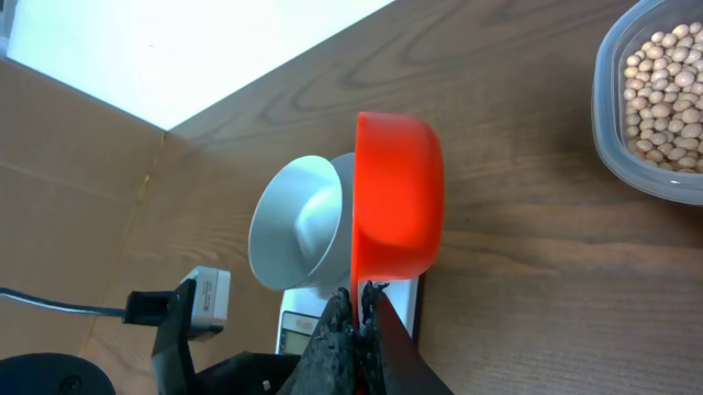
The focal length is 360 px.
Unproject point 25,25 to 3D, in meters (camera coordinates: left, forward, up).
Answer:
(0.608, 0.668, 0.321)

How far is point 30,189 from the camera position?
77.0cm

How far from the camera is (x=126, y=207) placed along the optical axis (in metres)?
0.900

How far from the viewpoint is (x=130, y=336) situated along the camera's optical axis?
2.155 ft

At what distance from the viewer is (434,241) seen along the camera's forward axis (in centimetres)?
9.4

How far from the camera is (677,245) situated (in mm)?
197

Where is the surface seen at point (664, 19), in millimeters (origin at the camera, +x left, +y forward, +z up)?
(-166, 186, 93)

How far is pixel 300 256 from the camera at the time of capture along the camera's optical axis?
34.3 centimetres

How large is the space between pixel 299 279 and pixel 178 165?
0.627 meters

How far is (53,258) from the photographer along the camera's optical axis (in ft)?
2.566

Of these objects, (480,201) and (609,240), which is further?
(480,201)

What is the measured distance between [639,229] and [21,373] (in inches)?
11.99

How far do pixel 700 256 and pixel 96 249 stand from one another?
3.366 feet

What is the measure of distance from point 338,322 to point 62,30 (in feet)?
2.804

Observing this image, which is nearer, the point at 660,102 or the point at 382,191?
the point at 382,191

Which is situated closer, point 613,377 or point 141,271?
point 613,377

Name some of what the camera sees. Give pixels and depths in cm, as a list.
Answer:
- red scoop (398, 198): 9.0 cm
- bowl (298, 224): 35.9 cm
- cardboard wall (77, 165): 83.4 cm

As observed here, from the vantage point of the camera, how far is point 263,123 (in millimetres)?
596
